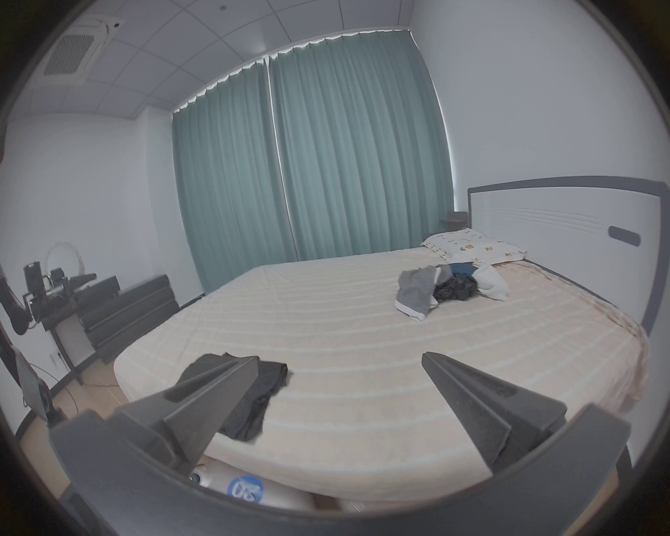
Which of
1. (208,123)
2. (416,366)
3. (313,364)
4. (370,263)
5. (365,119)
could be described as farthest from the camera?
(208,123)

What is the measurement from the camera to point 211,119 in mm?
1577

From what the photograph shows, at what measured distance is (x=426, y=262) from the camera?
104.8 cm

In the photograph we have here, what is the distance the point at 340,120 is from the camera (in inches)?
58.31

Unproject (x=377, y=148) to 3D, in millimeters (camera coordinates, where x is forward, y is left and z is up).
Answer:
(1531, -409, 1156)

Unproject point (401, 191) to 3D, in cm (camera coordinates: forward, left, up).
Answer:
(163.4, -65.7, 75.0)

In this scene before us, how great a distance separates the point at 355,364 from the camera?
0.424m

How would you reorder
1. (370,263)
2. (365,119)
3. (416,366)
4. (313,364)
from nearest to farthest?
(416,366) → (313,364) → (370,263) → (365,119)

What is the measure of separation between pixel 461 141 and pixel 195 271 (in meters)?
3.444

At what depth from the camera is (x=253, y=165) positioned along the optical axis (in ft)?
5.659

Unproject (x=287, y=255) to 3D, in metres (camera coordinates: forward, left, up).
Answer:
(1.997, 0.536, 0.148)

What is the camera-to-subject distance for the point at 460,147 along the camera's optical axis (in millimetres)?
1192

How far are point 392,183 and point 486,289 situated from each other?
1401 mm

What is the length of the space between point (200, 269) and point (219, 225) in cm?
77.8

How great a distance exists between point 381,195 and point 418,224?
479 millimetres

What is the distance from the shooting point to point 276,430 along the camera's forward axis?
0.887 ft

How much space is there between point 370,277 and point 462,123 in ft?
4.957

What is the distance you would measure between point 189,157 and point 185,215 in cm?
79.6

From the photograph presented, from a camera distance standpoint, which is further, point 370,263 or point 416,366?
point 370,263

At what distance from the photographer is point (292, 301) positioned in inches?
33.25

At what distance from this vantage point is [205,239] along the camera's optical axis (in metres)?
2.079

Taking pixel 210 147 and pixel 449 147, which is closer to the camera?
pixel 449 147

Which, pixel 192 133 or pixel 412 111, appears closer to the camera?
pixel 412 111
